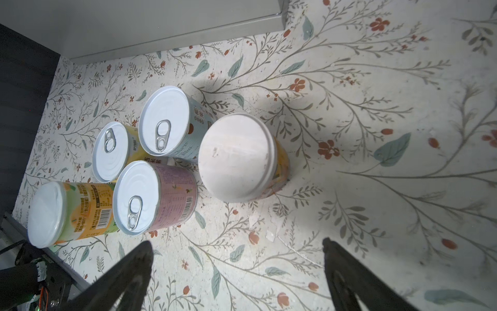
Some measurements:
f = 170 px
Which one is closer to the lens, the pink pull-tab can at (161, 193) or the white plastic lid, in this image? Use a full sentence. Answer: Looking at the pink pull-tab can at (161, 193) and the white plastic lid, the camera sits closer to the pink pull-tab can.
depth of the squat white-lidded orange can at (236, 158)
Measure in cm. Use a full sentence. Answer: The image puts the squat white-lidded orange can at (236, 158) at a depth of 13.0 centimeters.
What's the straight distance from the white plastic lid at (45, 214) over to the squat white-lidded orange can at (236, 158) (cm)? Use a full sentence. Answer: The segment joining the white plastic lid and the squat white-lidded orange can at (236, 158) has a length of 25.6 centimeters.
